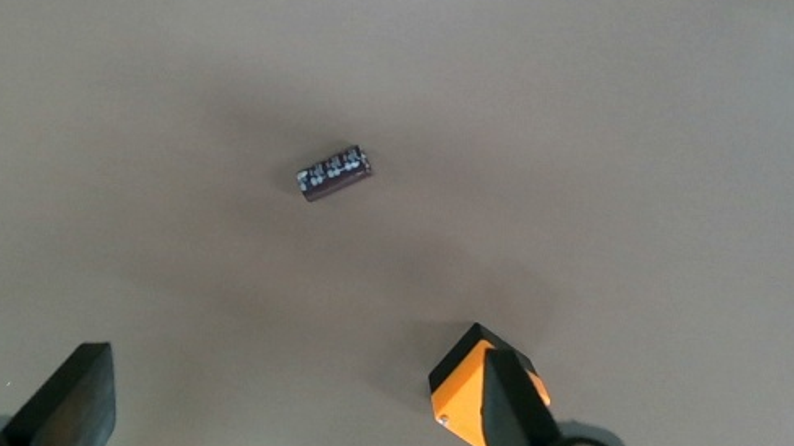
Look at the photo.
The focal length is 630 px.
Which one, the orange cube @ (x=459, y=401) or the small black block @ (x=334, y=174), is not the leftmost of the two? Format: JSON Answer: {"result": "the orange cube"}
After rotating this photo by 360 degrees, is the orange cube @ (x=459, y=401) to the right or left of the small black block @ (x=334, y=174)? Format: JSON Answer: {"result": "right"}
